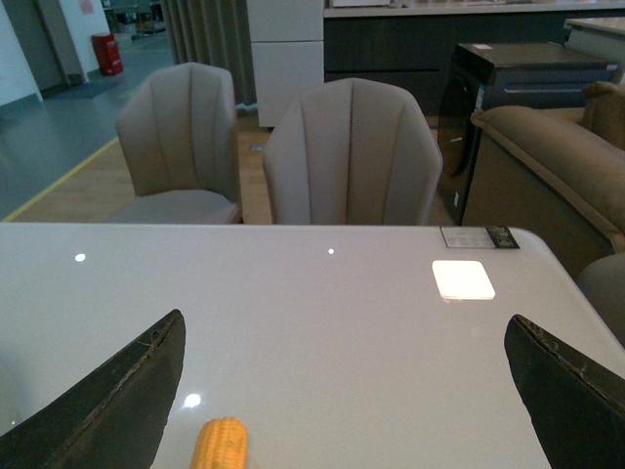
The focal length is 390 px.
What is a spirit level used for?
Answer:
It is used to check whether a surface is perfectly horizontal or vertical.
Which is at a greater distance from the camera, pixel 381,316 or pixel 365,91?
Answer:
pixel 365,91
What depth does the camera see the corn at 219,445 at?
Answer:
35.7cm
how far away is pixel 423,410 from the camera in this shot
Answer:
45.7cm
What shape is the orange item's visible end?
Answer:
Rounded
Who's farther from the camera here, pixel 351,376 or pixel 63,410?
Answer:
pixel 351,376
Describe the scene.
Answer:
A mostly empty white table fills the foreground, with an orange, rounded item near the bottom edge and dark gripper fingers on both sides. Two beige padded chairs stand behind the table, and a brown sofa is at the right. Farther back are cabinets, a dark appliance and a red container on the floor.
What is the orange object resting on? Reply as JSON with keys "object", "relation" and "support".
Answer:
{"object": "orange object", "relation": "on", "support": "white table"}
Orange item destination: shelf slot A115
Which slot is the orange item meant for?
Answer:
Shelf slot A115
